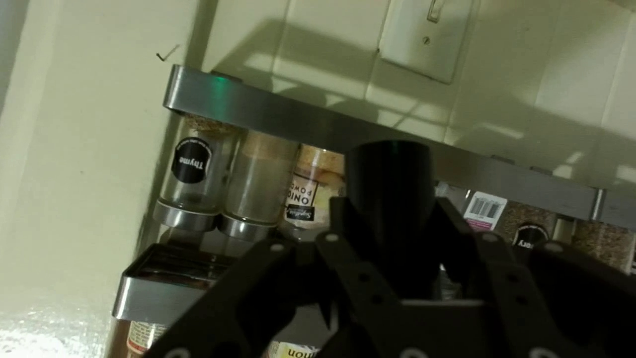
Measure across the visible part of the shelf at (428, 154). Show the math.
True span ≈ 30.2 cm
Edges: (167, 84), (594, 200)
Span in pixels = √((594 − 167)² + (200 − 84)²) = 442 px
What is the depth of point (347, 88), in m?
0.31
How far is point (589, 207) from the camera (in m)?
0.27
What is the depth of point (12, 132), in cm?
24.4
